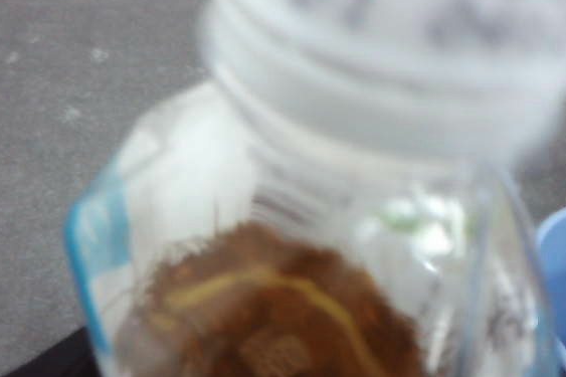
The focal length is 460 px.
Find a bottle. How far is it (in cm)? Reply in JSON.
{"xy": [302, 251], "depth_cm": 30.6}
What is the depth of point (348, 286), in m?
0.271
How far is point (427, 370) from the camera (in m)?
0.090
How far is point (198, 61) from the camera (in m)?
0.373
